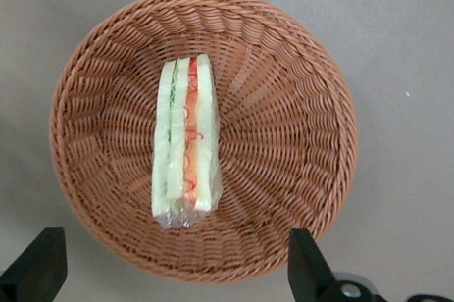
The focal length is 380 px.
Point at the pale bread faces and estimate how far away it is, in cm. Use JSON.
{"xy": [183, 140], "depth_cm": 31.6}
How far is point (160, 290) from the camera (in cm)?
46.7
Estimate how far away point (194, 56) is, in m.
0.377
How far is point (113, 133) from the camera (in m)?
0.411
